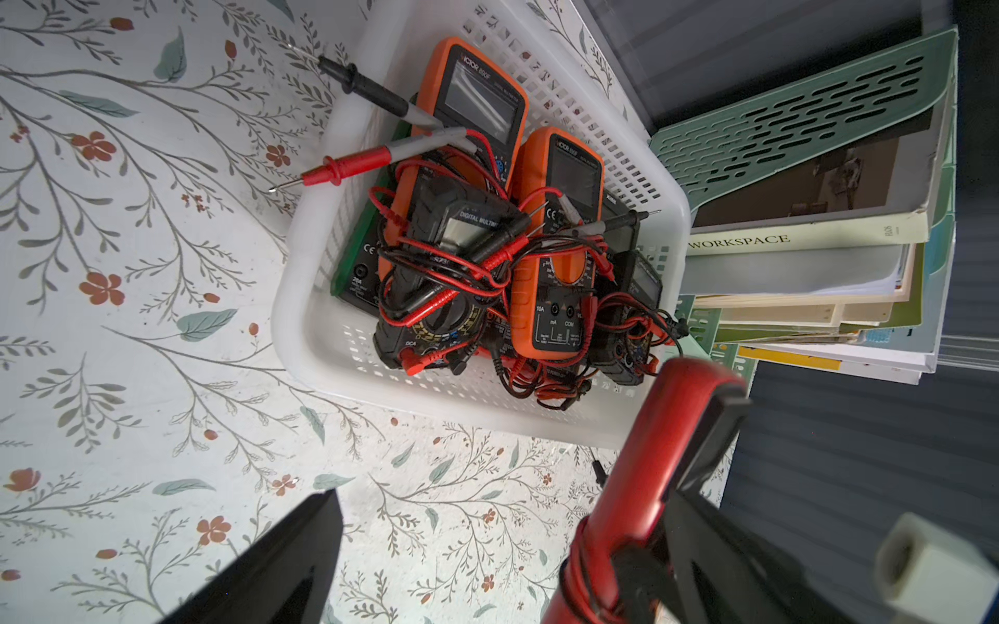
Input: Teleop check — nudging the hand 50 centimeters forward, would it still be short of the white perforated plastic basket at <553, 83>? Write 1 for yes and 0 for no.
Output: 0
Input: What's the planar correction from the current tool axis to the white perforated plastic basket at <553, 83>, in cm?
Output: The gripper should go 4.4 centimeters right and 11.4 centimeters up.
